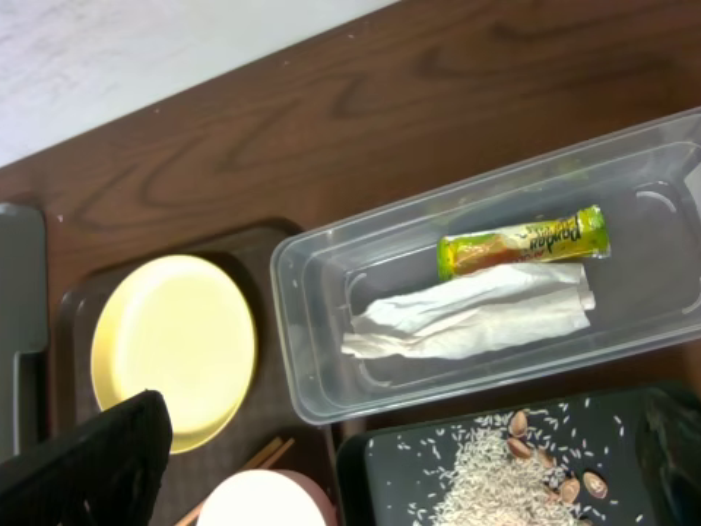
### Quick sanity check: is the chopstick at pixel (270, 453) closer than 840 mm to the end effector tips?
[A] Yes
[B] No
[A] Yes

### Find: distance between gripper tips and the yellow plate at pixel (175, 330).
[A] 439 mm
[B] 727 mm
[A] 439 mm

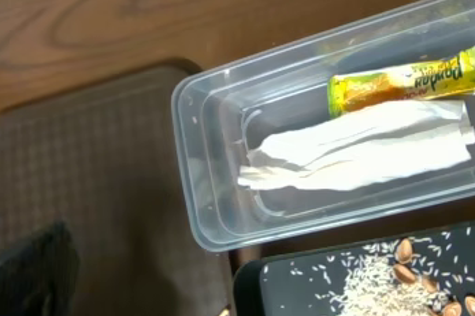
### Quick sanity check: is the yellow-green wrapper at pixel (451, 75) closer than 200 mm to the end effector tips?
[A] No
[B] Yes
[A] No

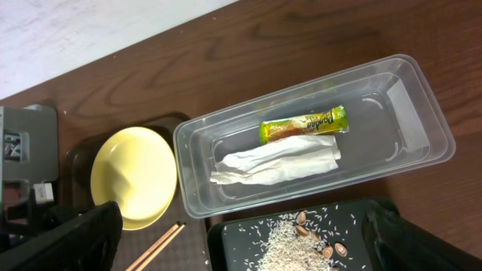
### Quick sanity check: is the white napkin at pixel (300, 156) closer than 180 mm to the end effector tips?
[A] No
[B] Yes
[A] No

